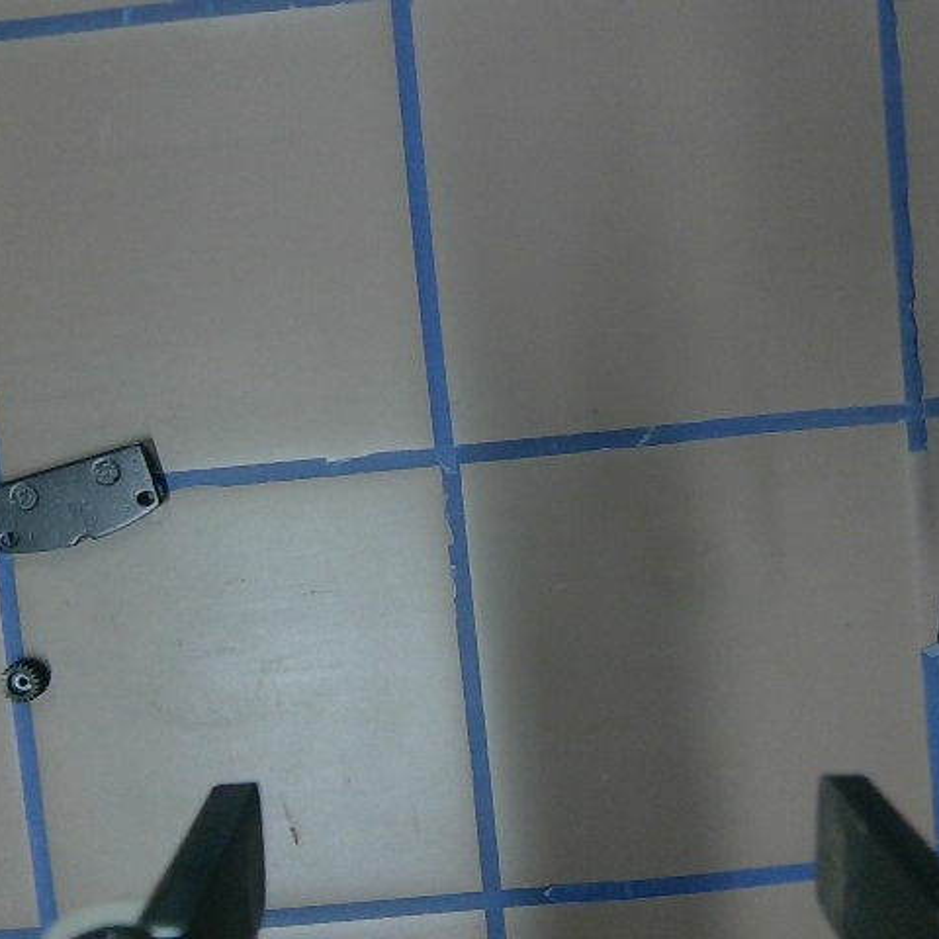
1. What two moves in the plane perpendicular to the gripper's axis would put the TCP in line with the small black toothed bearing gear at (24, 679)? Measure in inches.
You'd move 9.7 in to the left and 3.4 in down.
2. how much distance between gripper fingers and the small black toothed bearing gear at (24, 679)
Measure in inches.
That's about 15.9 in.
